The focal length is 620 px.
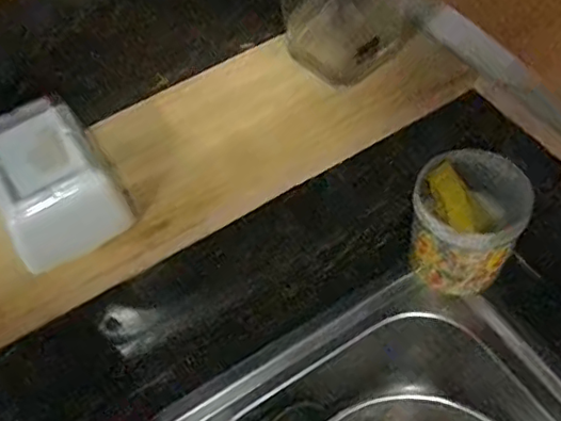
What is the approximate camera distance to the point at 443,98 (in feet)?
1.31

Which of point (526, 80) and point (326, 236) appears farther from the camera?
point (326, 236)

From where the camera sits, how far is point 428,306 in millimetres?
702

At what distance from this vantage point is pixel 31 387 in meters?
0.60

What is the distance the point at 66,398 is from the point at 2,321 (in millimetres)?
337

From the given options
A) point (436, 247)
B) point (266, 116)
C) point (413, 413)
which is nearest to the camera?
point (266, 116)

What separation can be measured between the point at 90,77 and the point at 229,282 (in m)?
0.34

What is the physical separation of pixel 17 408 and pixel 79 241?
349mm

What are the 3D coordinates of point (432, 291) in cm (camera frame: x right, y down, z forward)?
(17.0, 9.1, 69.2)

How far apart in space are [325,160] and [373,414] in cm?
45.4

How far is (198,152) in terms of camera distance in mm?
376

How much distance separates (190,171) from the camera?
14.56 inches

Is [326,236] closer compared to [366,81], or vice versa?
[366,81]

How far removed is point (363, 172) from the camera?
0.66m

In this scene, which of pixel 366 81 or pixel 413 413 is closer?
pixel 366 81

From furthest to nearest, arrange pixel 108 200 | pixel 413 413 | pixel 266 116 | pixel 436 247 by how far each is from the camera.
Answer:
pixel 413 413, pixel 436 247, pixel 266 116, pixel 108 200

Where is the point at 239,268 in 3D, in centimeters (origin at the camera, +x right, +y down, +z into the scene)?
(-4.4, 6.2, 66.7)

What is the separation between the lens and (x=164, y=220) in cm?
34.9

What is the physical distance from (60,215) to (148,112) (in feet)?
0.34

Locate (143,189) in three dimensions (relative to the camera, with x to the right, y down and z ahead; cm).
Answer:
(-8.0, -1.2, 36.8)

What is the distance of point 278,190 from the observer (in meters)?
0.37

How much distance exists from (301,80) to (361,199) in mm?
292

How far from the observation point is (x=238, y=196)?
0.36 metres
